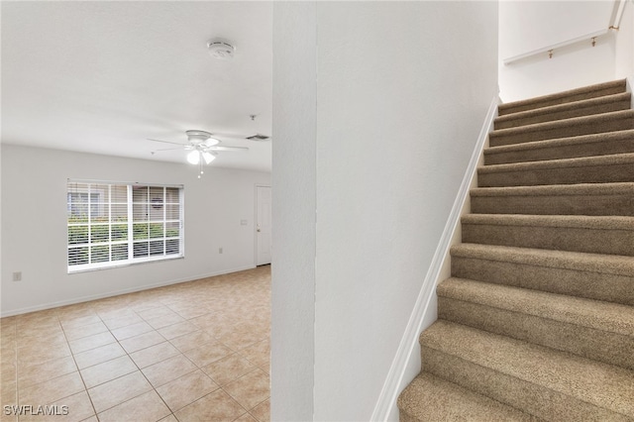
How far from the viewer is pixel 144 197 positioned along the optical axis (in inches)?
215

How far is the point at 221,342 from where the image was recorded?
3.29 metres

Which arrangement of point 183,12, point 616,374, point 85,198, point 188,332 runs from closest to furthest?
point 616,374 < point 183,12 < point 188,332 < point 85,198

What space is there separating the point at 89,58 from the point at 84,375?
2706 millimetres

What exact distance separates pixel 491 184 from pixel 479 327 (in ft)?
3.69

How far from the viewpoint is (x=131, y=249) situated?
17.5 feet

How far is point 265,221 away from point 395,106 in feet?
21.8

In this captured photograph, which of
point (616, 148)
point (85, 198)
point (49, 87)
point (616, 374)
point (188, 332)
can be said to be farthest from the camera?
point (85, 198)

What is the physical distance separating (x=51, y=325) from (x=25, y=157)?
2.40 m

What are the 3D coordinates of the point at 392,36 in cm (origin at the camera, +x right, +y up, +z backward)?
(29, 68, -112)

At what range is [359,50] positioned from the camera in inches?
36.9

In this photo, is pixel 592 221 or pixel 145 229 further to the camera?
pixel 145 229

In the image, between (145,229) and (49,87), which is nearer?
(49,87)

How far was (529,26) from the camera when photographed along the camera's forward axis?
389 centimetres

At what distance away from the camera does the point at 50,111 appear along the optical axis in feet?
8.61

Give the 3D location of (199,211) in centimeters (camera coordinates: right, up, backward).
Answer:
(-249, -1, -609)

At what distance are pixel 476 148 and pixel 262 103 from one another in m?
1.78

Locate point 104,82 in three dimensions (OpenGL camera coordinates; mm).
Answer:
(-1507, 910, -2041)

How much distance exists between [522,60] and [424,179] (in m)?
3.96

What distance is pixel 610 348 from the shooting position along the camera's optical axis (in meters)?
1.05

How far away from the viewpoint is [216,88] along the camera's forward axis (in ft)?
7.22

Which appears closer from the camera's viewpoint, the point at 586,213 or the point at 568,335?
the point at 568,335

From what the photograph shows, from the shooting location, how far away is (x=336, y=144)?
846mm
